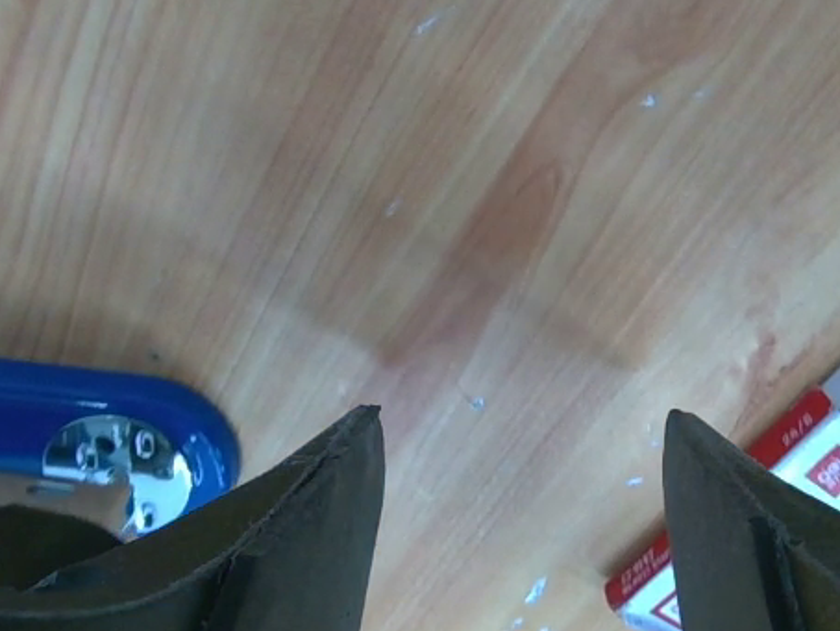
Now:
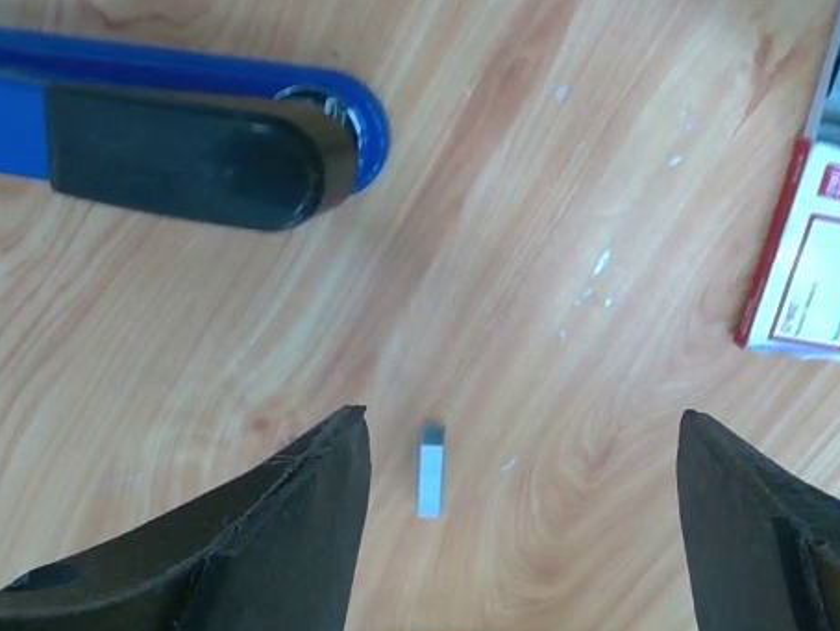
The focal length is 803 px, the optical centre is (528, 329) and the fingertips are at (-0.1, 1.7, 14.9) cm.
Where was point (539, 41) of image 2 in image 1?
[445, 341]
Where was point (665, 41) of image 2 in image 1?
[625, 341]
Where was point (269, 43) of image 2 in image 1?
[58, 341]
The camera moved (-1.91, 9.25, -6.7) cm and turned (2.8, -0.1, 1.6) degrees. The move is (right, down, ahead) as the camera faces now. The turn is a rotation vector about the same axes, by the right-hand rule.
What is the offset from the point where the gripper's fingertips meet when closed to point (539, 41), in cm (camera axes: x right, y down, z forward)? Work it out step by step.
In image 1: (445, 341)
Lens distortion: small
Without the rotation = (445, 341) rotated by (-2.8, 0.1, -1.6) degrees = (447, 383)
Disparity in y = 383 - 41 = 342 px
Pixels from centre = 383 - 329 = 54 px
Depth = (focal length * move down - pixels from centre * move ahead) / disparity = (803 * 9.25 - 54 * (-6.7)) / 342 = (7427.75 - (-361.8)) / 342 = 7789.55 / 342 = 22.8 cm
Right of the camera = (x - centre x) * depth / focal length = (539 - 528) * 22.8 / 803 = 0.3 cm
Down from the camera = (y - centre y) * depth / focal length = (41 - 329) * 22.8 / 803 = -8.2 cm
From the fingertips = (right, down, depth) - fingertips = (0.3, -8.2, 22.8) - (-0.1, 1.7, 14.9) = (0.4, -9.9, 7.9) cm
Would the fingertips close on that exact spot? no
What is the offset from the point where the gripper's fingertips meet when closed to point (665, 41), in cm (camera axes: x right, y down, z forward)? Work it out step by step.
In image 1: (625, 341)
Lens distortion: small
Without the rotation = (625, 341) rotated by (-2.8, 0.1, -1.6) degrees = (627, 378)
Disparity in y = 378 - 41 = 337 px
Pixels from centre = 378 - 329 = 49 px
Depth = (focal length * move down - pixels from centre * move ahead) / disparity = (803 * 9.25 - 49 * (-6.7)) / 337 = (7427.75 - (-328.3)) / 337 = 7756.05 / 337 = 23.0 cm
Right of the camera = (x - centre x) * depth / focal length = (665 - 528) * 23.0 / 803 = 3.9 cm
Down from the camera = (y - centre y) * depth / focal length = (41 - 329) * 23.0 / 803 = -8.2 cm
From the fingertips = (right, down, depth) - fingertips = (3.9, -8.2, 23.0) - (-0.1, 1.7, 14.9) = (4.0, -9.9, 8.1) cm
Would the fingertips close on that exact spot? no
